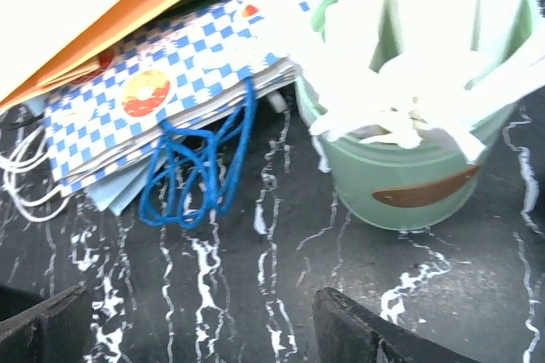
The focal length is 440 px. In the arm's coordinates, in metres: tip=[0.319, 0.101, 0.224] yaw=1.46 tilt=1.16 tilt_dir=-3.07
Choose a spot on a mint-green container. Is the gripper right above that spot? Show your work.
Mint-green container: at (405, 187)
Spot straight below the gripper: (314, 327)
Error right in the image ~ 0.073 m
Error up in the image ~ 0.067 m
Image right, in the arm's axes = (cos(yaw), sin(yaw)) = (cos(1.46), sin(1.46)) = (0.111, 0.994)
Image up, in the arm's axes = (-sin(yaw), cos(yaw)) = (-0.994, 0.111)
Move = error right * image right + error up * image up = 0.073 * (0.111, 0.994) + 0.067 * (-0.994, 0.111) = (-0.058, 0.080) m
New position = tip + move = (0.319, 0.101) + (-0.058, 0.080) = (0.261, 0.181) m
Length of the move = sqrt((-0.058)**2 + 0.080**2) = 0.099 m
Lined up (within 0.02 m)? 0.099 >= 0.02, so no
